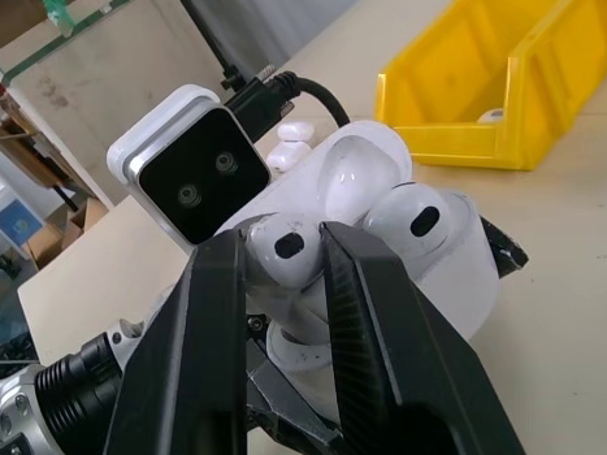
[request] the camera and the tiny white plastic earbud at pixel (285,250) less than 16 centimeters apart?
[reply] Yes.
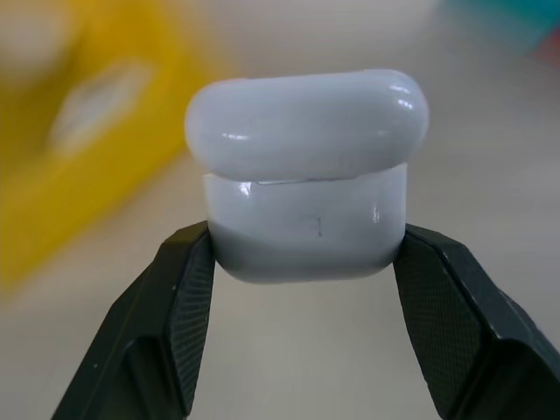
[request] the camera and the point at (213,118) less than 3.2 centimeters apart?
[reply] No.
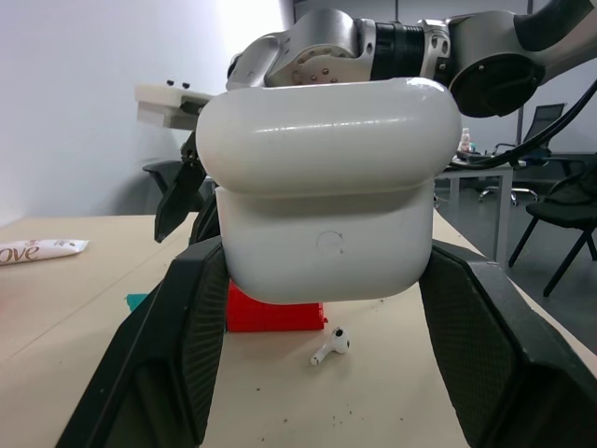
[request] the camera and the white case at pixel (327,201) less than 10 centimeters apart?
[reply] Yes.
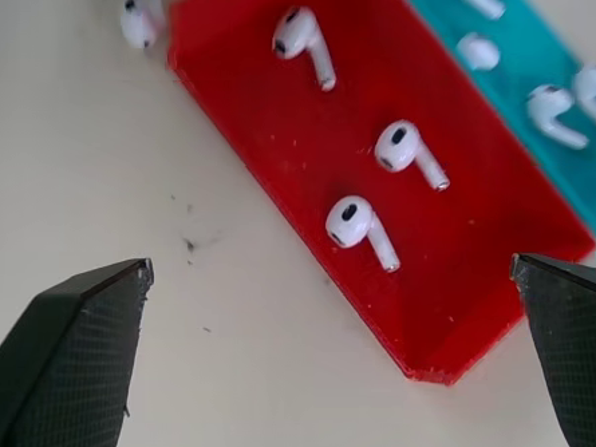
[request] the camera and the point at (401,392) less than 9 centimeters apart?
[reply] No.
